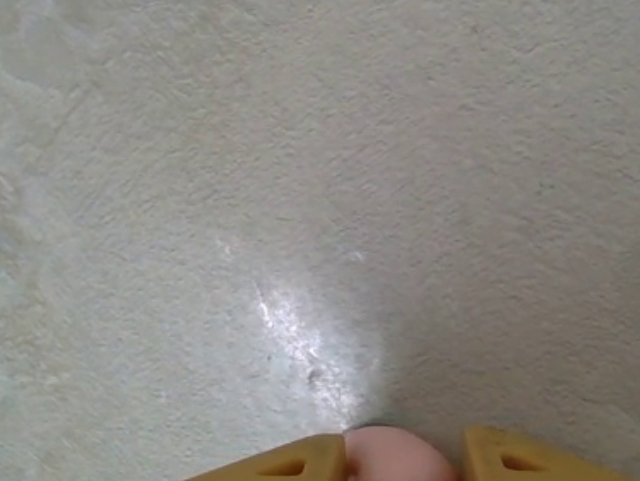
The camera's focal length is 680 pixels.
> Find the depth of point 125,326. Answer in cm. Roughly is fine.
It's about 12 centimetres away.
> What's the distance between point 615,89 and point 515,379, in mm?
Estimated: 41 millimetres.
